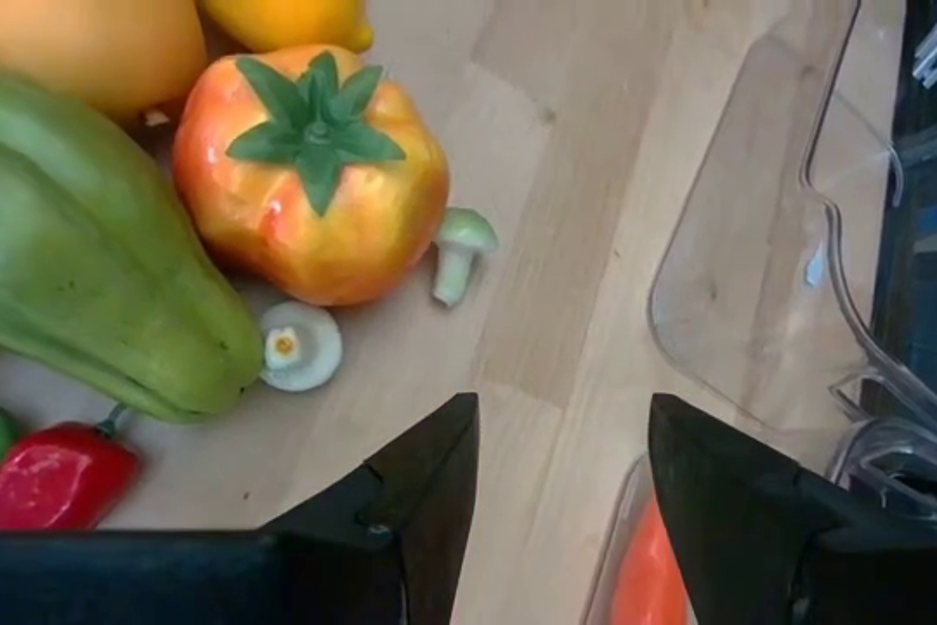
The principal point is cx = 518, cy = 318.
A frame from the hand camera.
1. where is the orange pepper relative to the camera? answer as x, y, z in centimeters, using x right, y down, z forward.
[-5.6, -4.2, 15.4]
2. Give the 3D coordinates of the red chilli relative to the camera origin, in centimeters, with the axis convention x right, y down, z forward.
[-12.4, 4.3, 14.8]
